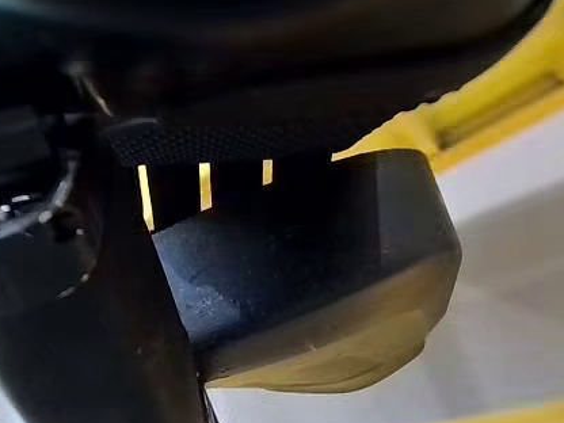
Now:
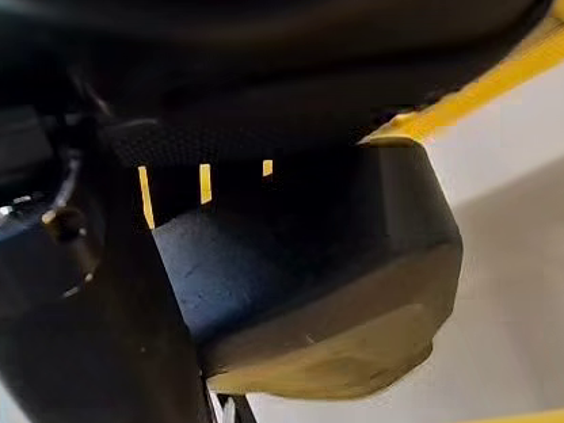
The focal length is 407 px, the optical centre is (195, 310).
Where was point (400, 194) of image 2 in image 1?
on the gripper
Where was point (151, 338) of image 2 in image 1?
on the gripper
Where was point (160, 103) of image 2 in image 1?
on the gripper
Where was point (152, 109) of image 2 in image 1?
on the gripper
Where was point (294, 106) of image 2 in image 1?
on the gripper
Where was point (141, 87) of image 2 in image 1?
on the gripper
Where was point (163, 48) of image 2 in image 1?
on the gripper
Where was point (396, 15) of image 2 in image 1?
on the gripper
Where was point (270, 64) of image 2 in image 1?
on the gripper
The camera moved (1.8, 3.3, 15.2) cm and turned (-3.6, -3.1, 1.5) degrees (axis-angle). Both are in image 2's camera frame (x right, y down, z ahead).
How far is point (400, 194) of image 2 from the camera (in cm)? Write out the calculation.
Same point in image 1: it moves with the camera, so can't triangulate
Estimated depth ≈ 7.4 cm
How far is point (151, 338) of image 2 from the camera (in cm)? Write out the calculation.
Same point in image 1: it moves with the camera, so can't triangulate
Estimated depth ≈ 6.4 cm
